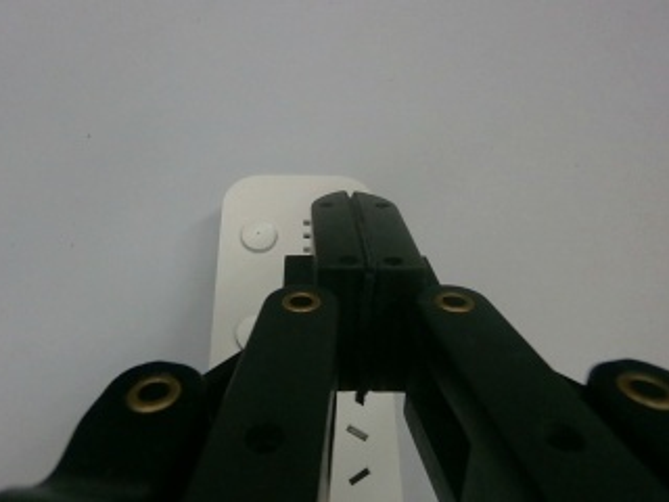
In this photo, does the spot at pixel (291, 408) lie less than 9.4 centimeters from the point the shot was taken from? Write 1 for yes and 0 for no.
=> 1
From this vantage point, how far off is the spot at pixel (205, 172)? [cm] Tell me briefly.
=> About 23.5 centimeters.
What's the camera depth reading for the spot at pixel (159, 118)? [cm] Tell me briefly.
=> That's 24.8 centimeters.
Find the distance between the spot at pixel (477, 189) and the camera. [cm] Tell me briefly.
=> Somewhere near 24.6 centimeters.
What's the z-distance of the spot at pixel (628, 164) from the camera? [cm] Tell me briefly.
=> 26.1 centimeters, roughly.
How far from the camera would you say the spot at pixel (569, 220) is? [cm] Tell me briefly.
=> Its depth is about 24.1 centimeters.
